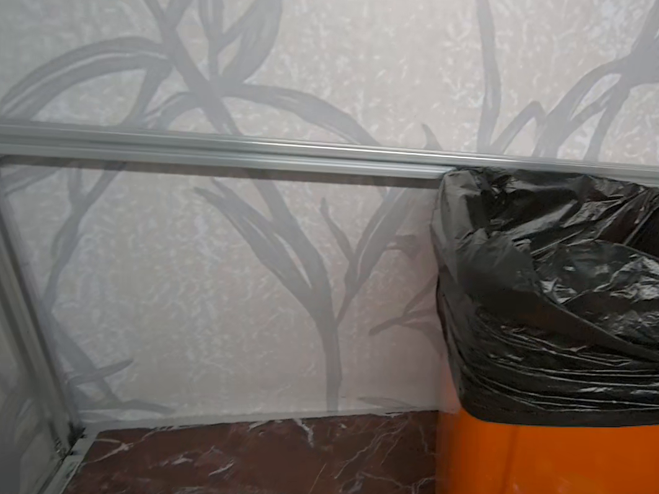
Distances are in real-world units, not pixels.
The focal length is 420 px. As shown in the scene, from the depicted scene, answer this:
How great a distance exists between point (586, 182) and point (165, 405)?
2.234ft

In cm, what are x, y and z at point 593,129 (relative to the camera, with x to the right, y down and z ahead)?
(36.6, -15.4, 53.3)

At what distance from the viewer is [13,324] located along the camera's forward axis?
0.615m

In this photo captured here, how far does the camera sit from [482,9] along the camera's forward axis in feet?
1.623

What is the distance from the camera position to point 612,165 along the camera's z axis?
20.74 inches

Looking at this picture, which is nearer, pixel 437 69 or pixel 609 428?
pixel 609 428

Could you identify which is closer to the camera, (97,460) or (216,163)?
(216,163)

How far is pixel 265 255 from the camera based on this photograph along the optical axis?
612 millimetres

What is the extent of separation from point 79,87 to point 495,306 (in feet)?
1.685

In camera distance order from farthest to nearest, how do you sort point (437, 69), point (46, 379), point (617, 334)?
point (46, 379), point (437, 69), point (617, 334)

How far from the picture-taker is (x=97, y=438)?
65.5cm

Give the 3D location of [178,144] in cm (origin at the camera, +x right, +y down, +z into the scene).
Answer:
(-16.6, -10.7, 54.0)

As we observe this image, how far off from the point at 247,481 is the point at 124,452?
0.182 meters

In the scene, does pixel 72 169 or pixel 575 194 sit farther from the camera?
pixel 72 169

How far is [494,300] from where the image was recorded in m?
0.247

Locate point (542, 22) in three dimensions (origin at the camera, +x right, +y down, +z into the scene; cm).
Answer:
(26.3, -25.8, 49.5)

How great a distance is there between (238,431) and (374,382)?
0.218 m

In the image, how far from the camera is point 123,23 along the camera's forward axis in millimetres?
521

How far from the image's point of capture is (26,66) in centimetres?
53.9

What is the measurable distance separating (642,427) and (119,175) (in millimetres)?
609

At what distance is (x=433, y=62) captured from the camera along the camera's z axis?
51.8 cm

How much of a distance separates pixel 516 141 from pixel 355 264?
276 millimetres

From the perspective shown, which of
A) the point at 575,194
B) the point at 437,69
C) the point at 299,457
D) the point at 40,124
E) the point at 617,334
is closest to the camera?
the point at 617,334
